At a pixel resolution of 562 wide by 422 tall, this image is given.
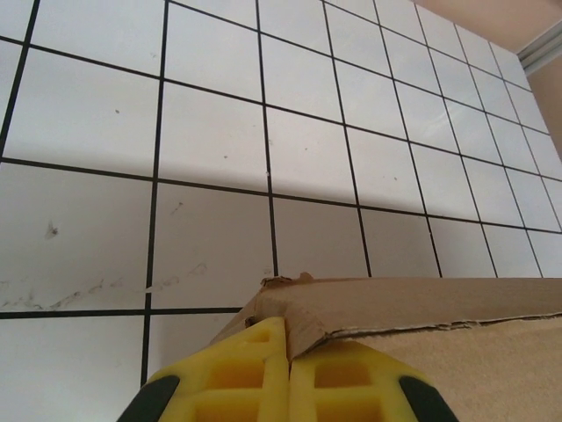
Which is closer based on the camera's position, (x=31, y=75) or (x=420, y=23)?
(x=31, y=75)

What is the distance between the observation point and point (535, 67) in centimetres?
73.1

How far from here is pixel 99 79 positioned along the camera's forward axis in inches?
11.04

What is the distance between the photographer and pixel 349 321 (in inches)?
3.30

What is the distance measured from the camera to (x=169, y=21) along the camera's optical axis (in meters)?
0.334

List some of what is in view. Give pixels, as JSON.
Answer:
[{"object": "box", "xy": [439, 308]}]

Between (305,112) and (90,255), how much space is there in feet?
0.817

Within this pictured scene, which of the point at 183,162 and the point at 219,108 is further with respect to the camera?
the point at 219,108

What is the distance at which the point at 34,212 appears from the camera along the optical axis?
22.6 centimetres

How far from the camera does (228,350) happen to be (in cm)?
7.4

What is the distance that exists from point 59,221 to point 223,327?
13.4 centimetres

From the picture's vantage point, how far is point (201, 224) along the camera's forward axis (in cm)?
27.5

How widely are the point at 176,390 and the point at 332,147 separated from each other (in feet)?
1.104

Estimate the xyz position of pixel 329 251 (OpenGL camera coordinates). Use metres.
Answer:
(0.047, -0.036, -0.321)

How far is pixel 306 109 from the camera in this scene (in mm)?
375

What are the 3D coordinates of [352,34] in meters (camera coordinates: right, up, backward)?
(0.099, 0.241, -0.467)

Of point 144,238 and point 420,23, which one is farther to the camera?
point 420,23

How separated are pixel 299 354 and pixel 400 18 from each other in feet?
2.004
